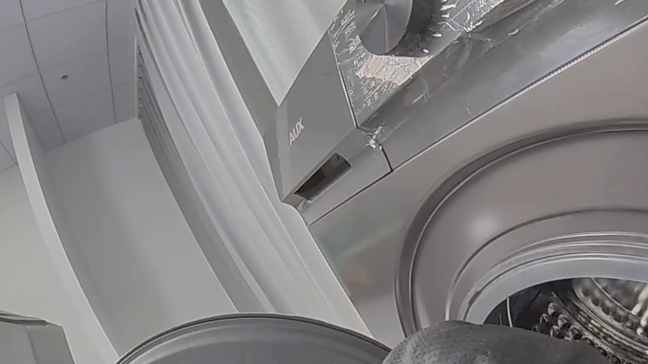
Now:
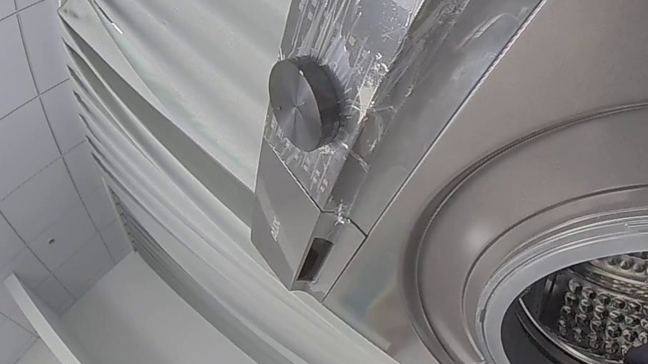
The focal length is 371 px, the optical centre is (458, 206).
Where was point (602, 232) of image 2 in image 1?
[644, 254]
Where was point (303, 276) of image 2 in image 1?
[302, 192]
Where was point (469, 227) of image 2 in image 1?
[502, 200]
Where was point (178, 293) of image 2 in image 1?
[164, 174]
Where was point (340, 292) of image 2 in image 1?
[328, 224]
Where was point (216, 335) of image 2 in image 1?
[183, 226]
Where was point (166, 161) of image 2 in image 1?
[204, 42]
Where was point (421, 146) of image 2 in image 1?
[499, 94]
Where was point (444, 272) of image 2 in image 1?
[454, 239]
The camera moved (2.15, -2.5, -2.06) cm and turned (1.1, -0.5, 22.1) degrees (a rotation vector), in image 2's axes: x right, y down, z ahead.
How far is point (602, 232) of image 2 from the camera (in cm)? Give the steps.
Match in image 1: (644, 254)
Lens distortion: too large to triangulate
Estimated depth ~ 20.3 cm
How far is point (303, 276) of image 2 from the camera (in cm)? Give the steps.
Match in image 1: (302, 192)
Lens distortion: too large to triangulate
Estimated depth ~ 40.1 cm
